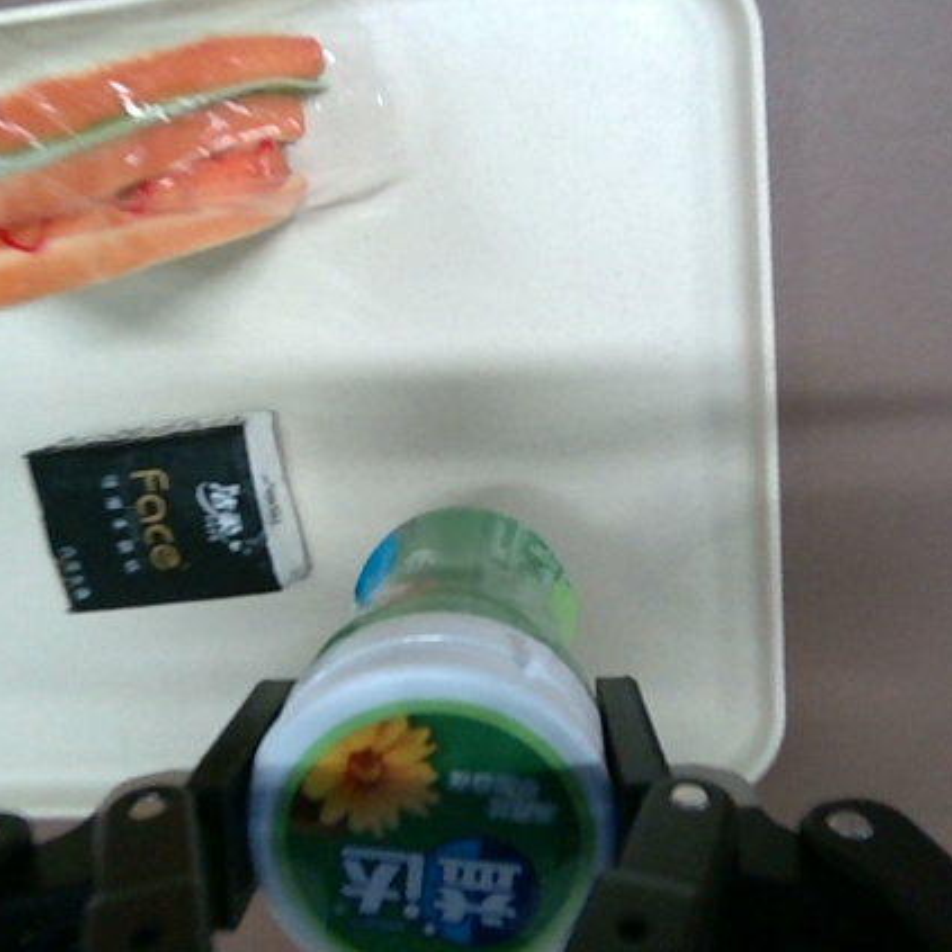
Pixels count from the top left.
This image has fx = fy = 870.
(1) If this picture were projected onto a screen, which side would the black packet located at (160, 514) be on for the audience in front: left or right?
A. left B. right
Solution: A
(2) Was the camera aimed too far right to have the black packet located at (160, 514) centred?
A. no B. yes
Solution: B
